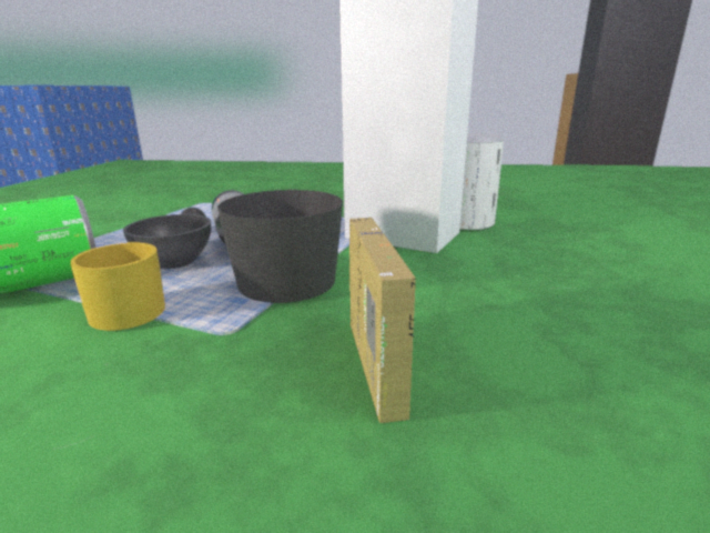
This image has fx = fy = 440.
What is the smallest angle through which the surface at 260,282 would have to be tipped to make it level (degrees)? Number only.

83

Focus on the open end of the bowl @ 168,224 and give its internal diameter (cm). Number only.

7.4

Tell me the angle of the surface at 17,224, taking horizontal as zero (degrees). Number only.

48

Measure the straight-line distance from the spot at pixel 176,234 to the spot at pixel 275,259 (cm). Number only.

12.1

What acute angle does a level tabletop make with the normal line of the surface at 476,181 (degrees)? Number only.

0

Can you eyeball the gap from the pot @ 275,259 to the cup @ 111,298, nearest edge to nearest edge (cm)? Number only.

5.2

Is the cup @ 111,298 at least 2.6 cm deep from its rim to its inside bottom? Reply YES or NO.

YES

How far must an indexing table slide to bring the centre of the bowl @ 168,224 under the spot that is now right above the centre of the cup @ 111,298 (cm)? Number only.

10.9

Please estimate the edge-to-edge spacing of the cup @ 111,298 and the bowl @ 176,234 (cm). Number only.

4.0

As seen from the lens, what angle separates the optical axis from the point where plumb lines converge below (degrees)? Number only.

68

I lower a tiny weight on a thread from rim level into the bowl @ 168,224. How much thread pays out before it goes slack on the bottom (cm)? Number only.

3.5

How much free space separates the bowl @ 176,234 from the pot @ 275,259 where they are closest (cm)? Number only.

4.2

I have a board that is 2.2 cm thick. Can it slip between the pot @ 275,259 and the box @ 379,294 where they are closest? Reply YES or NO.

YES

